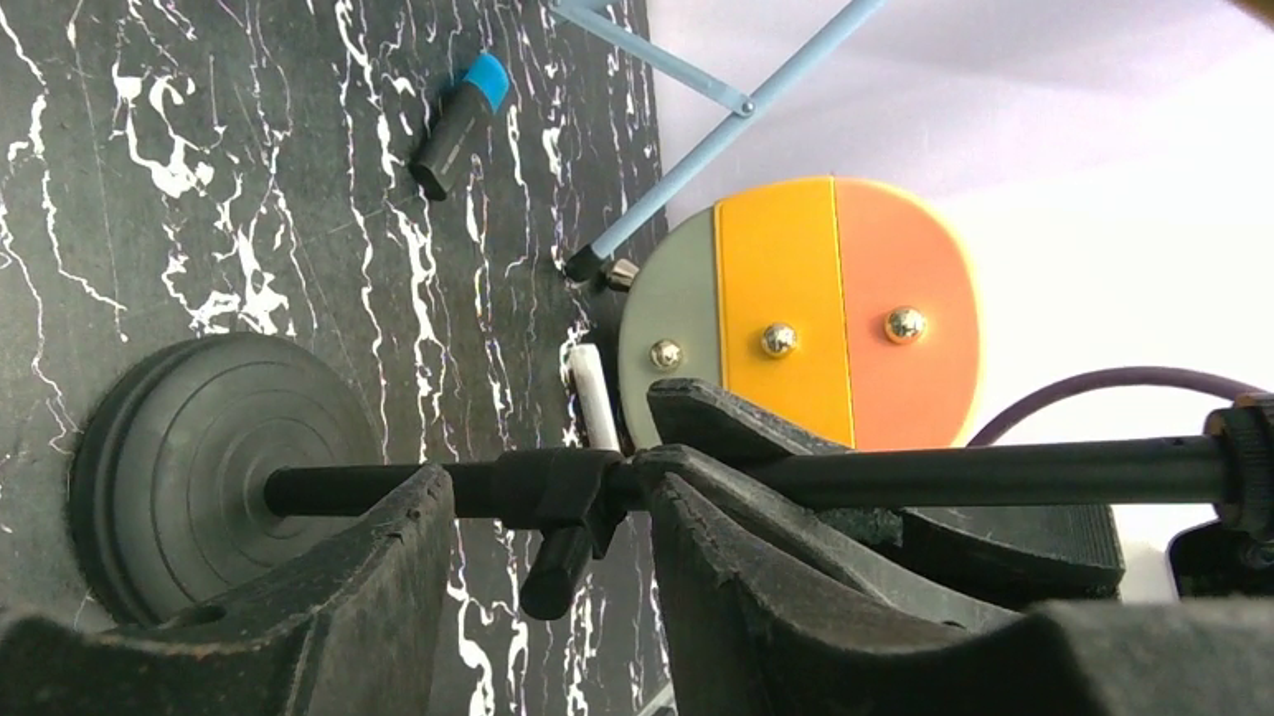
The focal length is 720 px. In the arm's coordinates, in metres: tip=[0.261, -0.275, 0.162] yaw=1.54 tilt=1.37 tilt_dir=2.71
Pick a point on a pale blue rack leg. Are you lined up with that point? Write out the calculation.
Pale blue rack leg: pixel (581, 264)
Going straight down, the gripper lands at: (145, 513)
Error right in the picture ≈ 0.279 m
Error up in the picture ≈ 0.196 m
Picture right, in the arm's axes = (cos(yaw), sin(yaw)) = (cos(1.54), sin(1.54)) = (0.031, 1.000)
Picture up, in the arm's axes = (-sin(yaw), cos(yaw)) = (-1.000, 0.031)
Move = error right · picture right + error up · picture up = 0.279 · (0.031, 1.000) + 0.196 · (-1.000, 0.031) = (-0.187, 0.285) m
New position = tip + move = (0.261, -0.275) + (-0.187, 0.285) = (0.074, 0.010) m
Distance to move = √((-0.187)² + 0.285²) = 0.341 m
Lined up (within 0.02 m)? 0.341 ≥ 0.02, so no
